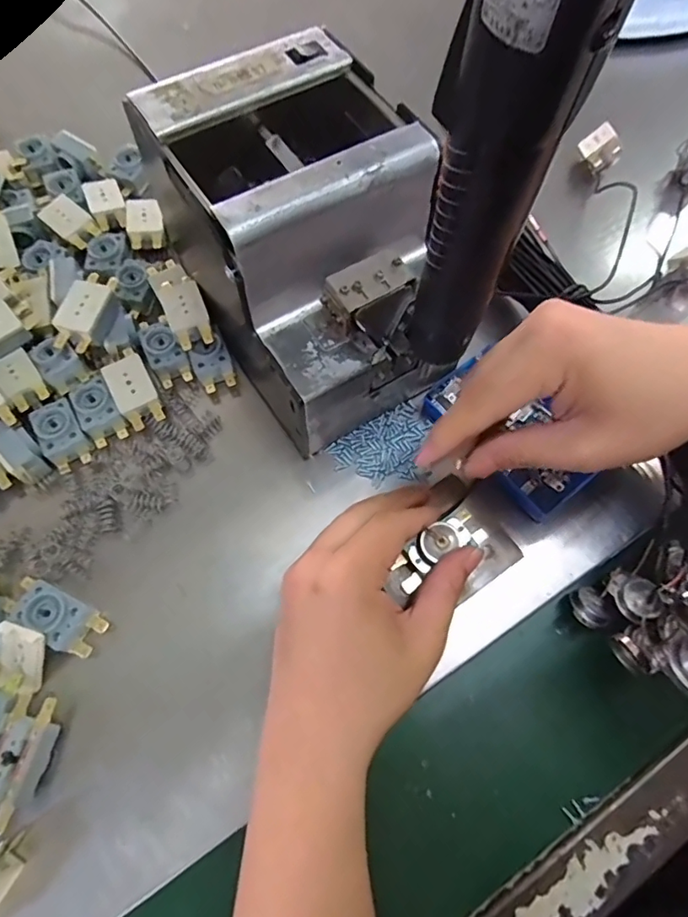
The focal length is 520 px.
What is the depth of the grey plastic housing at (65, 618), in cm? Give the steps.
Edge pixels: (20, 582), (107, 630)
Real span ~ 5.6 cm
Span in the image = sqrt((107 - 20)**2 + (630 - 582)**2) = 99 px
Distance from the camera = focal length * real span / span in the image = 520 * 5.6 / 99 = 29.4 cm
